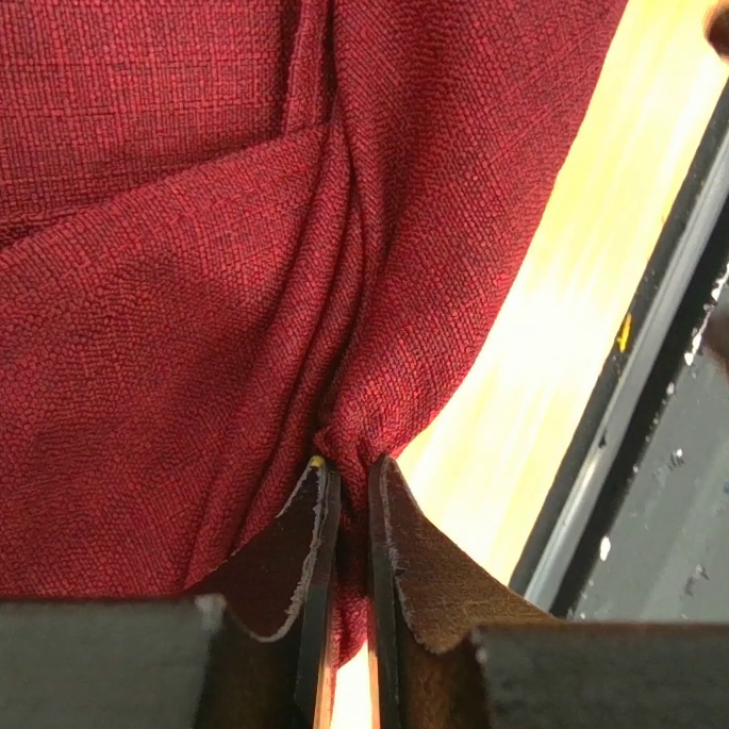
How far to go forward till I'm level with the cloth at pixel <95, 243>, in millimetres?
9 millimetres
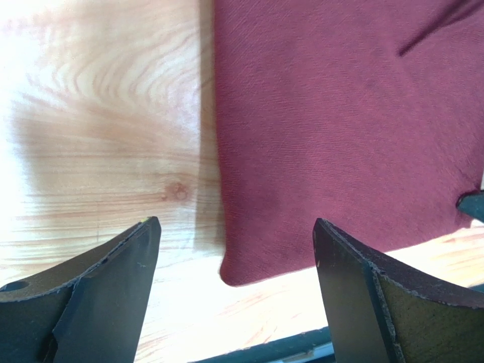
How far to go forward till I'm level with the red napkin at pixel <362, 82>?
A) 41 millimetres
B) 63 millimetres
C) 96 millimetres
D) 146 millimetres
C
